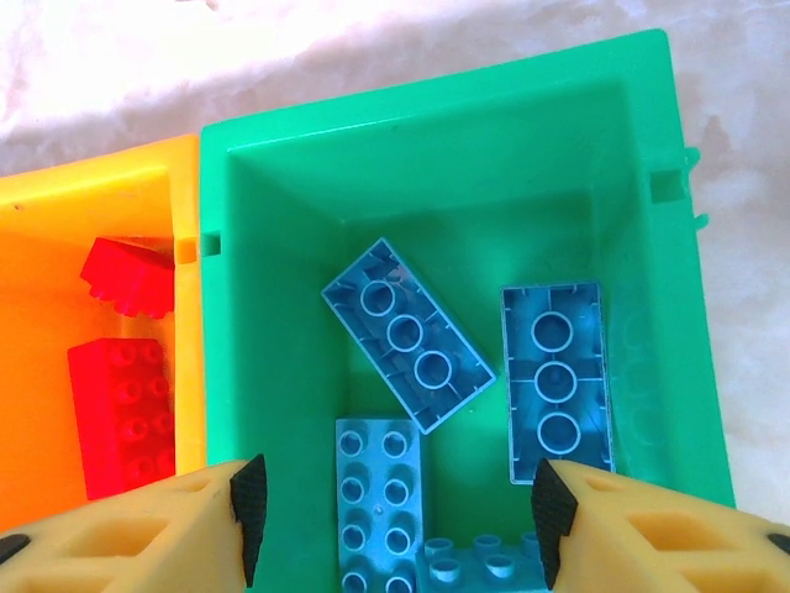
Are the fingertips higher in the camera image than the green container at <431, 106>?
No.
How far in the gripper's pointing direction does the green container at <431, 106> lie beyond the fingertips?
~5.8 centimeters.
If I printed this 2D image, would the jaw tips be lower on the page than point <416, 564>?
No.
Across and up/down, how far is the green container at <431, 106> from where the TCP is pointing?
0.8 centimeters to the right, 6.4 centimeters up.
